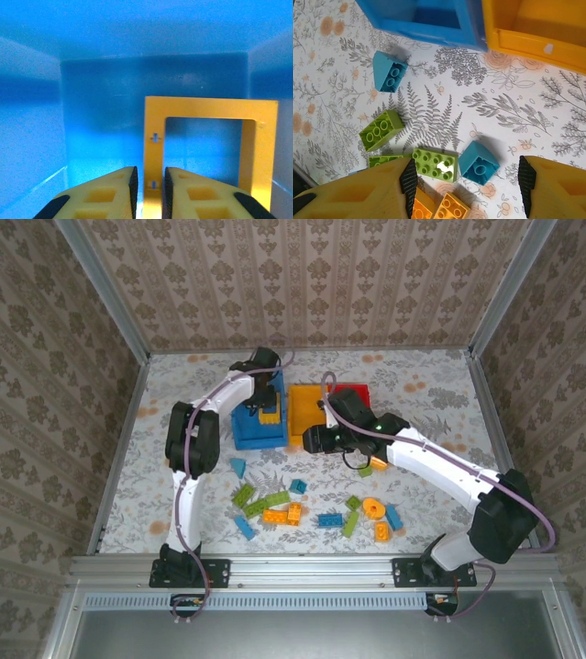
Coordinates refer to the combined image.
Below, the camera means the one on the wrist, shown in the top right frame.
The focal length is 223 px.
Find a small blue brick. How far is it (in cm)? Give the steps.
Location: (479, 162)
Endpoints: (462, 153), (491, 176)
Apparent span = √((491 − 462)² + (176 − 153)²) = 37 px
True span ≈ 4.1 cm
Distance from the camera = focal length × true span / apparent span = 223 × 4.1 / 37 = 24.7 cm
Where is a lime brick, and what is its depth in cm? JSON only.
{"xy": [435, 165], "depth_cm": 28.0}
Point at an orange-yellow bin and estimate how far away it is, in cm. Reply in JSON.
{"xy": [542, 43], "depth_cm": 20.5}
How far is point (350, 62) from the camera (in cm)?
38.7
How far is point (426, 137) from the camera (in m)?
0.301
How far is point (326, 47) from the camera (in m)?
0.422
